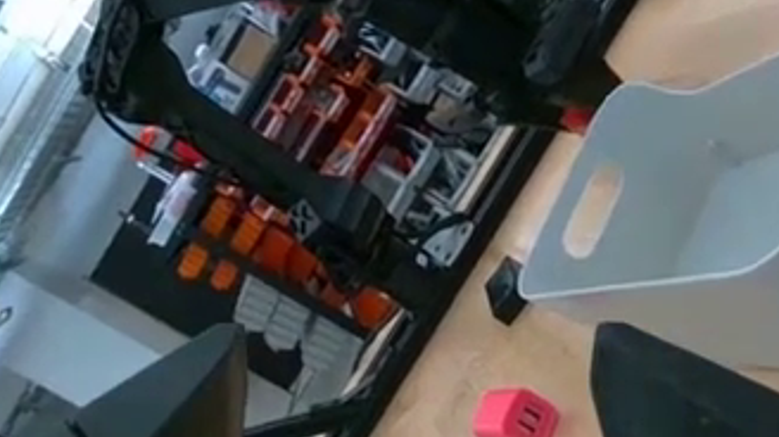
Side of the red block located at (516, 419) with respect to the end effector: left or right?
Right
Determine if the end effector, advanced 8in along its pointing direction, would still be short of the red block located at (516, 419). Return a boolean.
True
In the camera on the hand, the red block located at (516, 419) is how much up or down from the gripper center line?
Down: 8.3in
